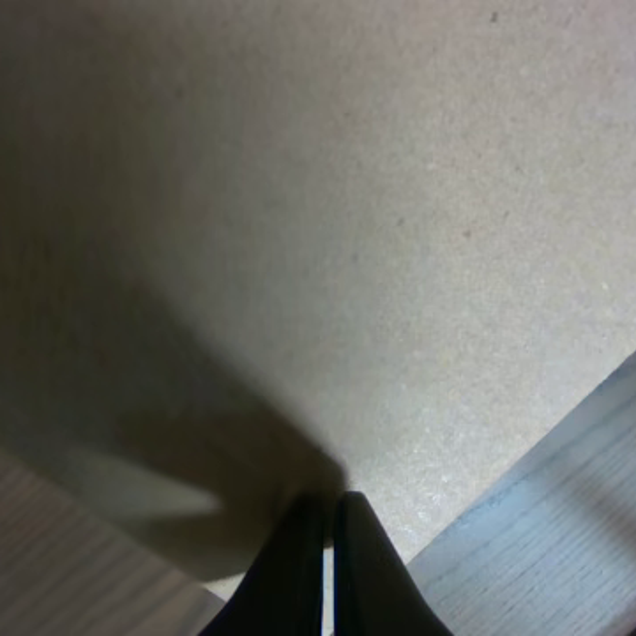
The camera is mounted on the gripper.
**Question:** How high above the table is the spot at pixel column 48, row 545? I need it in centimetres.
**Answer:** 0

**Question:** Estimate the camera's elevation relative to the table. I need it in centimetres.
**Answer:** 18

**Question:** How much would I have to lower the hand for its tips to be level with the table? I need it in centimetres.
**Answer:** 10

